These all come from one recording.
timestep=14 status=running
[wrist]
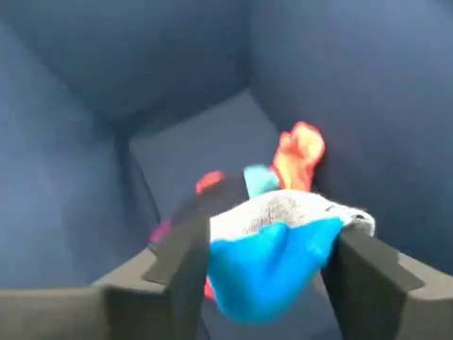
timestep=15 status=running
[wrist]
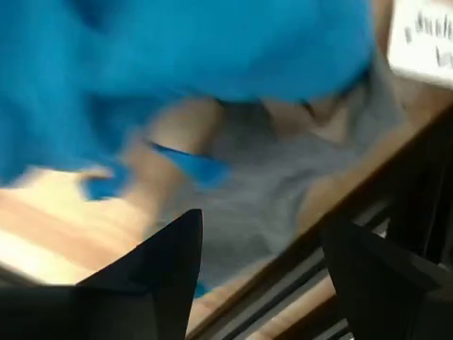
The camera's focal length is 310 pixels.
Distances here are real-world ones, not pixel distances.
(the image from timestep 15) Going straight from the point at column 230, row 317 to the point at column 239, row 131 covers 12.1 centimeters.
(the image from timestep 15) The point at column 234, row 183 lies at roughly 15.3 centimeters from the camera.
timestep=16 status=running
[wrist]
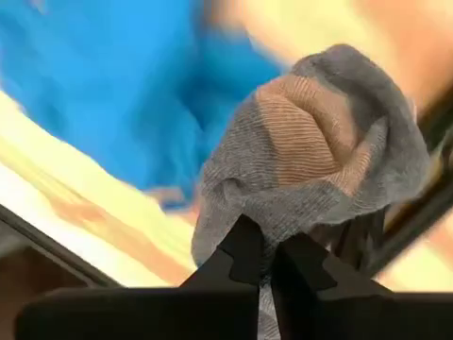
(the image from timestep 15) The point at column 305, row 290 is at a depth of 16.8 centimeters.
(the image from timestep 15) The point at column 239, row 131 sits 14.5 centimeters from the camera.
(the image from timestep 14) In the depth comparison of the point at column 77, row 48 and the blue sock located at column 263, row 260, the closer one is the blue sock located at column 263, row 260.
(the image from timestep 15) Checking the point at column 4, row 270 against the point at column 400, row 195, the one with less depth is the point at column 400, row 195.
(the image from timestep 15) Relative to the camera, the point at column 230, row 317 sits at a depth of 19.3 centimeters.
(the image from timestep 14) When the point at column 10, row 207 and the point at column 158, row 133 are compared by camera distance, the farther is the point at column 158, row 133.
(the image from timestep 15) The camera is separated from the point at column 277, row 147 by 14.2 centimeters.
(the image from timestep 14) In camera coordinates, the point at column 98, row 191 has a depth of 29.6 centimeters.
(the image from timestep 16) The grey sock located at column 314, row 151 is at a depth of 9.7 centimeters.
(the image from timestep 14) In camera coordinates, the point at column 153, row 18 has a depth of 31.5 centimeters.
